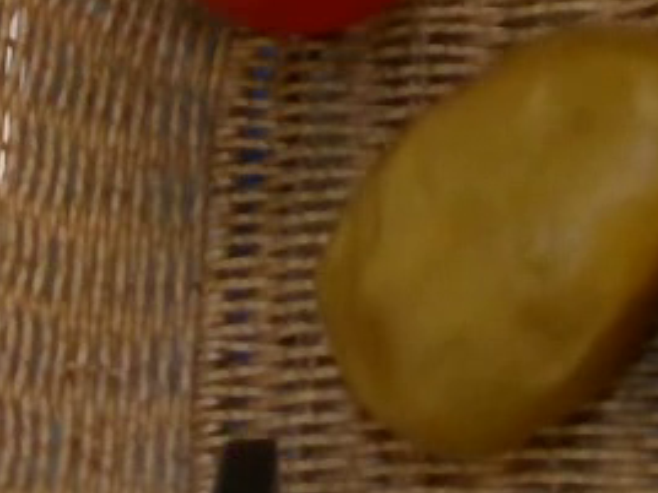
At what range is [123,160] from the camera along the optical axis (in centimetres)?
34.9

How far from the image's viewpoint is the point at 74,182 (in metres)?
0.34

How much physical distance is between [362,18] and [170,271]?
74mm

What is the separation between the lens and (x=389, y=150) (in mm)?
284

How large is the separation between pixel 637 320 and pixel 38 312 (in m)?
0.13

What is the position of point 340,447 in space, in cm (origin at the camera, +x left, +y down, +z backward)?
(-0.2, 4.4, -32.3)

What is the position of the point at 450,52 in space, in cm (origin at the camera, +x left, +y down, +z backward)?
(-2.8, -4.4, -33.8)

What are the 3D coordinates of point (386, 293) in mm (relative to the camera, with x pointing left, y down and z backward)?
(-11, 9, -271)

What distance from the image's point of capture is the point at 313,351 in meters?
0.33

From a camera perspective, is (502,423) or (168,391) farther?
(168,391)

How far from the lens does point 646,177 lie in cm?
25.9

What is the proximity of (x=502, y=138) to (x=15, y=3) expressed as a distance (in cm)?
12.9

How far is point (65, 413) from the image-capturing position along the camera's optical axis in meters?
0.33

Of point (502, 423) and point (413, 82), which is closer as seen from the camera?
point (502, 423)

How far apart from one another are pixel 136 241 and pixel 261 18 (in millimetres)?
62

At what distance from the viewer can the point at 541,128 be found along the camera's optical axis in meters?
0.27

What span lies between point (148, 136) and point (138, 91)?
0.037 ft

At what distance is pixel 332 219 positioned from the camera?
338 mm

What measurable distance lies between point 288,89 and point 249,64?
0.01m

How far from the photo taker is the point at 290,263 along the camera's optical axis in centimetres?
34.0
